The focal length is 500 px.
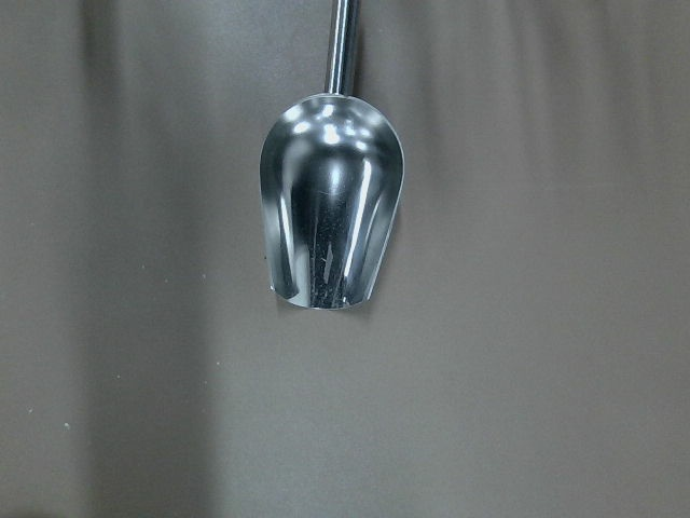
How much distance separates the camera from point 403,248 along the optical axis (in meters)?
0.372

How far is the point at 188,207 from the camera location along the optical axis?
36.0 cm

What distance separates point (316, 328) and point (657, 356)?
0.264 metres

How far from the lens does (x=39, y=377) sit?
34.9 cm

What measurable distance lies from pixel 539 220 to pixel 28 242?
1.223ft

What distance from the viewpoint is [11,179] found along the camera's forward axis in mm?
351

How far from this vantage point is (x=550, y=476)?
1.233ft

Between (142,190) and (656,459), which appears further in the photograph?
(656,459)

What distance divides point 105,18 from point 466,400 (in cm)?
38.4

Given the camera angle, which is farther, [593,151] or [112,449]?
[593,151]

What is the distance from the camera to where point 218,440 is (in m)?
0.358

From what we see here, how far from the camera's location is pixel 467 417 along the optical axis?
1.221 feet

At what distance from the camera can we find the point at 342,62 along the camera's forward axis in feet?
1.069

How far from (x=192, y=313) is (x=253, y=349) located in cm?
5.1

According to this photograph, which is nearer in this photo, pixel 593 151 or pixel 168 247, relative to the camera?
pixel 168 247

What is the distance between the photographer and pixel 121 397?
0.353m

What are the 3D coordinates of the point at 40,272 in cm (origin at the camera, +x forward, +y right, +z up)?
(35.1, -21.6, -1.1)

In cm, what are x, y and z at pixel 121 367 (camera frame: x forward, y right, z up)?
(35.4, -16.0, -7.8)

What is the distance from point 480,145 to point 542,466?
247 mm

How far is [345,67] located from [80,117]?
0.634 feet

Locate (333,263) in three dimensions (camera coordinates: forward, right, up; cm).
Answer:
(34.5, -0.9, -0.4)
